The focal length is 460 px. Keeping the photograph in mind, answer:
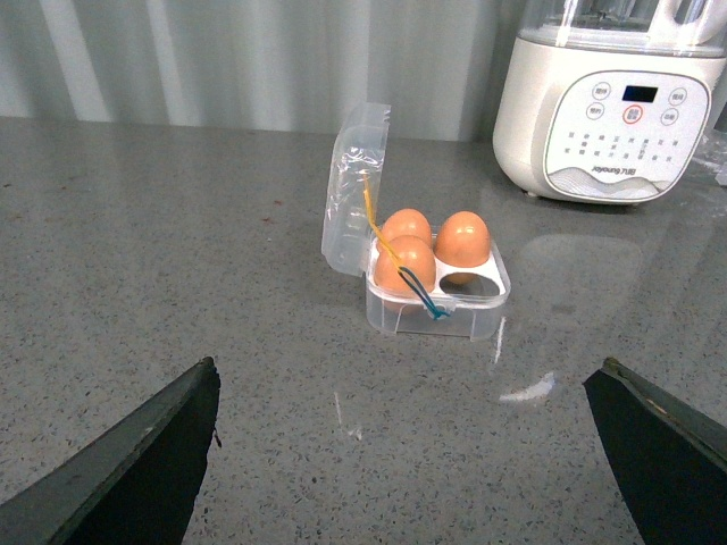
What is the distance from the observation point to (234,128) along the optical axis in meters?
0.75

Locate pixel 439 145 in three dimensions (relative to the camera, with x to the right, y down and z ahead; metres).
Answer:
(0.121, -0.212, 0.719)

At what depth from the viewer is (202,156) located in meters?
0.62

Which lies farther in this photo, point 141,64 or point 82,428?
point 141,64

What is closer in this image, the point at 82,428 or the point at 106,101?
the point at 82,428

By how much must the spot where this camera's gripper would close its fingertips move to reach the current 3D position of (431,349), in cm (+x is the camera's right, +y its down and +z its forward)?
(3.6, 2.5, 20.1)

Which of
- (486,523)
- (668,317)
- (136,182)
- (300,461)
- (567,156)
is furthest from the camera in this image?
(136,182)

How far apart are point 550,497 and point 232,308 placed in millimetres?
232

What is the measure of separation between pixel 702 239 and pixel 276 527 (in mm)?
506

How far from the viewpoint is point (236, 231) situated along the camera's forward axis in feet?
1.42

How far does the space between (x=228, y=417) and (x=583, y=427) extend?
0.647 ft

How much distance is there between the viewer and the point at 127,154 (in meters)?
0.61

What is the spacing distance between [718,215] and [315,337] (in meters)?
0.52

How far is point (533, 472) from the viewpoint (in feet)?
0.75

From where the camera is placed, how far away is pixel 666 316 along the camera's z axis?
35.1 centimetres

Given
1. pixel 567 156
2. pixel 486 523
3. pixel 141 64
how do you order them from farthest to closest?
1. pixel 141 64
2. pixel 567 156
3. pixel 486 523

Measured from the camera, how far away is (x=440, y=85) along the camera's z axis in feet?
2.30

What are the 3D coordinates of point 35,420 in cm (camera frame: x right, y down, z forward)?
(-17.4, 7.5, 23.9)

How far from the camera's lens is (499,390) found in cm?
27.5

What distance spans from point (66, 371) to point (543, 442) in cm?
27.8

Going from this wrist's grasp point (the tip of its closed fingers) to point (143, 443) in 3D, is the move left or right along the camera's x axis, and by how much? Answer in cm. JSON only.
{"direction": "left", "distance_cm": 4.4}

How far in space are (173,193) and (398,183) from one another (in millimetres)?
264

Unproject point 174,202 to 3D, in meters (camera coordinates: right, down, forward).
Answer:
(-0.202, -0.082, 0.482)

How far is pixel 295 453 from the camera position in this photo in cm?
23.0

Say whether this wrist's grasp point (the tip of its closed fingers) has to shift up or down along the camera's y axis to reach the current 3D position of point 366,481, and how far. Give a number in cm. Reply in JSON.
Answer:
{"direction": "down", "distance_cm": 7.7}

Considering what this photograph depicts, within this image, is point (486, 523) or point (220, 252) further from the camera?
point (220, 252)

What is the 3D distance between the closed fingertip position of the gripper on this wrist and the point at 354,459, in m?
0.15
